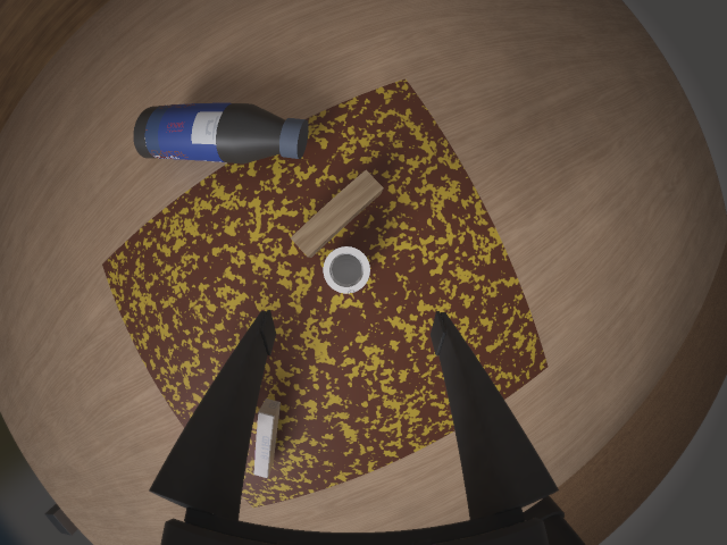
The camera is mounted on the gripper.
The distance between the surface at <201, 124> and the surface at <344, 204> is 12.2 cm.
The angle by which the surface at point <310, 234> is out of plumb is 90 degrees.
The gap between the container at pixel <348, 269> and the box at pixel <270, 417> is 11.1 cm.
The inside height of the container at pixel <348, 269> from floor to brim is 2.3 cm.
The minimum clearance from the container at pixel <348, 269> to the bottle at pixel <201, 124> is 7.2 cm.
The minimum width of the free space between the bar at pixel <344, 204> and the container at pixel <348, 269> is 0.9 cm.
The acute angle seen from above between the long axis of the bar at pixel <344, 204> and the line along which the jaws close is 44 degrees.
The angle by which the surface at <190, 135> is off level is 30 degrees.
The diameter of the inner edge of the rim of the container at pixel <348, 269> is 2.3 cm.
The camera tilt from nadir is 4 degrees.
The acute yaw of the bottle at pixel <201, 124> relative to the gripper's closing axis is 10 degrees.
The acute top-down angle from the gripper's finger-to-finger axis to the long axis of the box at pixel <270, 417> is 78 degrees.
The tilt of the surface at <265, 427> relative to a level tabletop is 0 degrees.
